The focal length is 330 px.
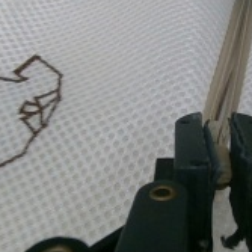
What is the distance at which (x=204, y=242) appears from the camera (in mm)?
75

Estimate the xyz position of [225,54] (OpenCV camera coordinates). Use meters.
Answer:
(0.053, -0.038, 0.168)

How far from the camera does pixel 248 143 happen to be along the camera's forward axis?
78 mm

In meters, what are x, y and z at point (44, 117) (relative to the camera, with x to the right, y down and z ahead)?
(-0.037, -0.004, 0.162)

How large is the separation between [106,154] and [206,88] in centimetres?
5.9

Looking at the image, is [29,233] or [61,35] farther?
[61,35]

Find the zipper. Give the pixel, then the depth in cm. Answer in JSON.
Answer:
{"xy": [236, 50], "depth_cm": 16.7}

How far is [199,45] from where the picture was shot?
174 mm

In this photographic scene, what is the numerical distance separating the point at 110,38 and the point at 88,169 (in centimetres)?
7.4

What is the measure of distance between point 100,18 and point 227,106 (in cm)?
8.8

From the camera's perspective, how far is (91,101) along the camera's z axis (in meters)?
0.165

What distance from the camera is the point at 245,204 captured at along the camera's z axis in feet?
0.247

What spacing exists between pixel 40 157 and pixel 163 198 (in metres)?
0.097

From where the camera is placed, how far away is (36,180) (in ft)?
0.494

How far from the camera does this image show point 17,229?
143 mm

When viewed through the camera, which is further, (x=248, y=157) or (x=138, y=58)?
(x=138, y=58)

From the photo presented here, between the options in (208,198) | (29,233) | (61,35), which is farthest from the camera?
(61,35)

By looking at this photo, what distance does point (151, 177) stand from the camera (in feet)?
0.473
